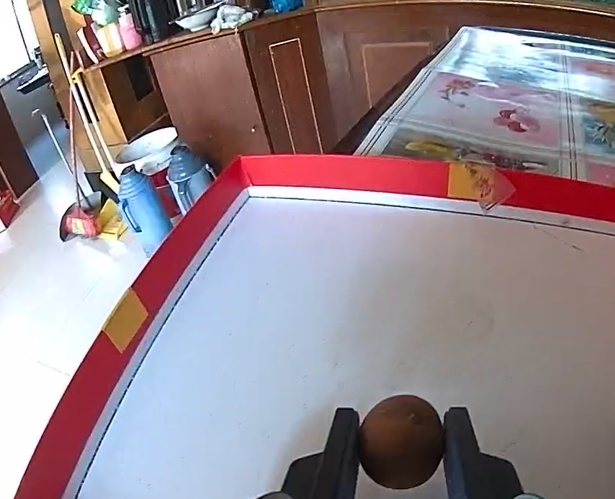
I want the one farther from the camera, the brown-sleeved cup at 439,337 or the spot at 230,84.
I can't see the brown-sleeved cup here.

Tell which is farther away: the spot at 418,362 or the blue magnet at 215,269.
There isn't a blue magnet in this view.

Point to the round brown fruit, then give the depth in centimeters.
401,441, 9.8 cm

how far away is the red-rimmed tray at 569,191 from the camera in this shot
Relative to the camera, the red-rimmed tray at 569,191 sits at a depth of 20.1 cm.

